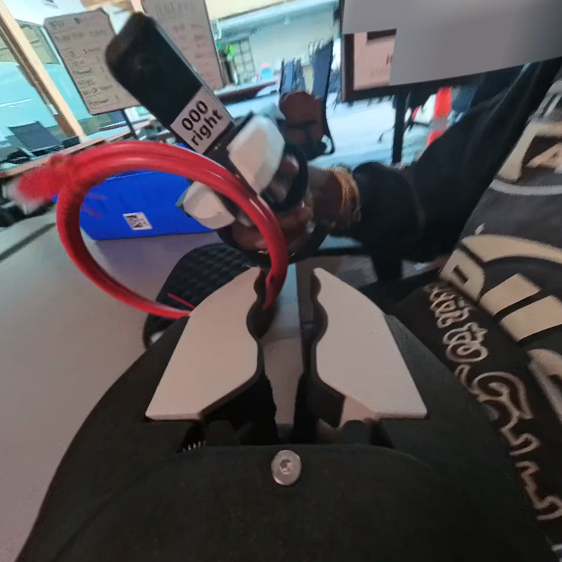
(1) What distance separates the surface at (525, 303) from the camera? A rough figure will do.
Solution: 15 centimeters.
(2) how far between the surface at (66, 3) and the surface at (525, 303)
A rough figure will do.
Solution: 801 centimeters.
(3) Check the photo: how much farther is the surface at (320, 122) than the surface at (181, 275)? A rough figure will do.
Solution: 156 centimeters.
(4) The surface at (174, 255) further away than the surface at (66, 3)? Yes or no?
Solution: No.
(5) For the log: distance between the surface at (243, 53) and the surface at (133, 81)? A rough figure will do.
Solution: 645 centimeters.
(6) Say the depth of the surface at (243, 53). A rough figure will do.
Solution: 507 centimeters.
(7) How far away does the surface at (133, 81) sit from the point where this was shot? A rough figure will do.
Solution: 18 centimeters.
